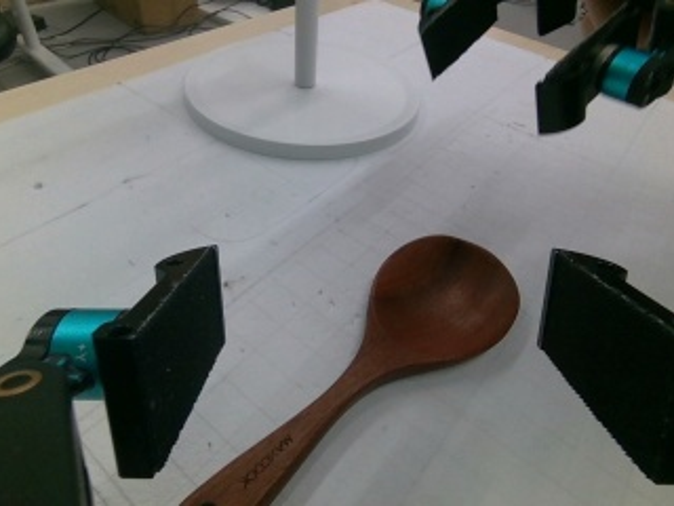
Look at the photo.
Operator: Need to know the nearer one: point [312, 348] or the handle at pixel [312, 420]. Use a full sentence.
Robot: For point [312, 348] versus the handle at pixel [312, 420], closer to the camera is the handle at pixel [312, 420].
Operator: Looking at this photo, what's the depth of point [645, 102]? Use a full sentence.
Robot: From where the picture was taken, point [645, 102] is about 141 mm away.
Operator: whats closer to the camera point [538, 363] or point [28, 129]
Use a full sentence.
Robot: In this photo, of point [538, 363] and point [28, 129], the one closer to the camera is point [538, 363].
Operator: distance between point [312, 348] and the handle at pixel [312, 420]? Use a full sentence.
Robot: The vector from point [312, 348] to the handle at pixel [312, 420] has a length of 45 mm.
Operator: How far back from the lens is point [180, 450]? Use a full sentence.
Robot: From where the picture was taken, point [180, 450] is about 191 mm away.
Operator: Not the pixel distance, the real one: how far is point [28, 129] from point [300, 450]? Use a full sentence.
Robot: Point [300, 450] lies at a distance from point [28, 129] of about 320 mm.
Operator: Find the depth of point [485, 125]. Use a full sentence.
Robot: The distance from the camera to point [485, 125] comes out to 410 mm.
